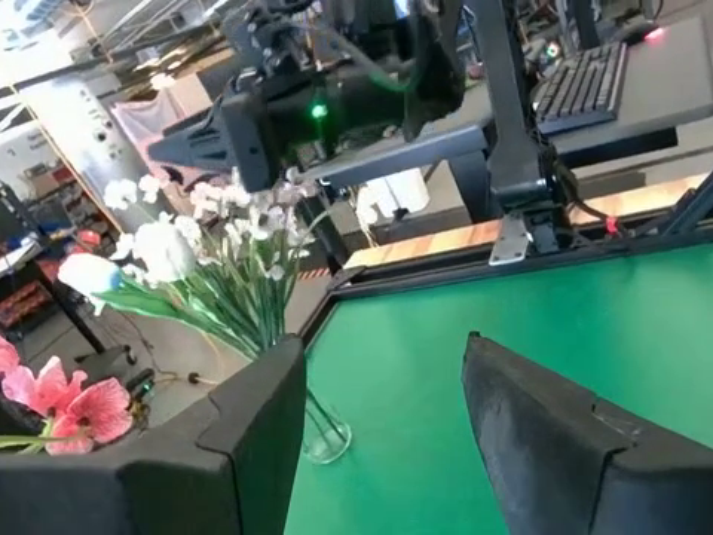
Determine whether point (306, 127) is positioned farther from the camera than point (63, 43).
no
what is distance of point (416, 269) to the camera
approx. 79.3 cm
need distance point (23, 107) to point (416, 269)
approx. 573.2 cm
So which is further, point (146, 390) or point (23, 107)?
point (23, 107)
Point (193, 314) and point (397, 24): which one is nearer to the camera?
point (397, 24)
